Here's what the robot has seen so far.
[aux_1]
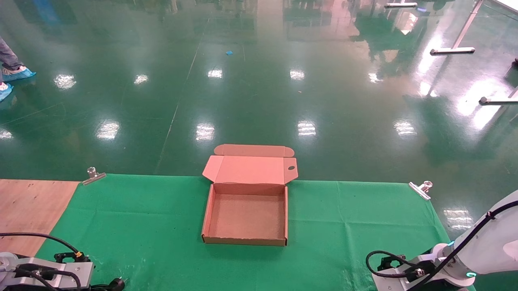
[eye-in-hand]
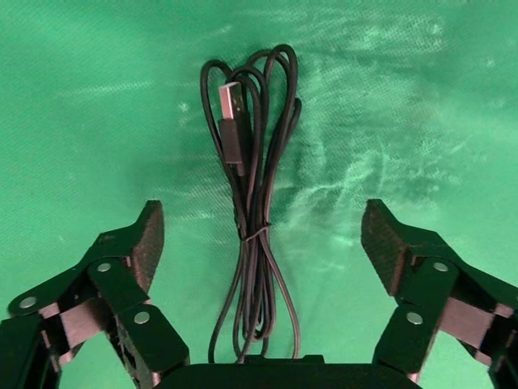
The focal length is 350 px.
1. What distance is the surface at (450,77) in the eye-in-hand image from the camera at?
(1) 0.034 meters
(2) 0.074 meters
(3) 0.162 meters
(3) 0.162 meters
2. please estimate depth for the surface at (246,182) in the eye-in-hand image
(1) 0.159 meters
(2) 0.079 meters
(1) 0.159 meters
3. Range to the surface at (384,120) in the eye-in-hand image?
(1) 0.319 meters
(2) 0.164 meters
(2) 0.164 meters
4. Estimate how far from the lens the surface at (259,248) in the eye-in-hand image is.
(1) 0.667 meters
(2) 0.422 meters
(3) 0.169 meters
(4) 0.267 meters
(3) 0.169 meters
